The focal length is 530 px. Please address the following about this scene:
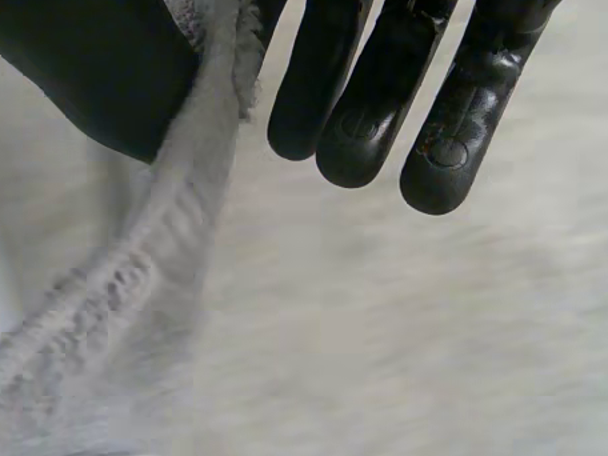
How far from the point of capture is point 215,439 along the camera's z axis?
0.557 m

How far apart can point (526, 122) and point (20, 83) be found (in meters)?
0.611

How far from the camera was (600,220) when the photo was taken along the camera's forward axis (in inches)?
23.83

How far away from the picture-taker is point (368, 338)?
57.8 cm

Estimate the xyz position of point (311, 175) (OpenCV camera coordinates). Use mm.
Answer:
(8, -61, 606)

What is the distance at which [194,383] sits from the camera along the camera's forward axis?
56.6 centimetres

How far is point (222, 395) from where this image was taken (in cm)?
56.4

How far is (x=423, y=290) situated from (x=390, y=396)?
0.118 m

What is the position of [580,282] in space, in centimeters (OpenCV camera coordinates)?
(30.2, 5.8, 59.3)

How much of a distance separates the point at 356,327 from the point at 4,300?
1.288ft

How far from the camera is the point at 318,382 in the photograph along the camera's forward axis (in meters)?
0.569

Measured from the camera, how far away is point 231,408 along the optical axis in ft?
1.846

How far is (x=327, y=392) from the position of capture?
0.568 meters

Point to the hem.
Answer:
[120,299]

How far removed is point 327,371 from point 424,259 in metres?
0.162
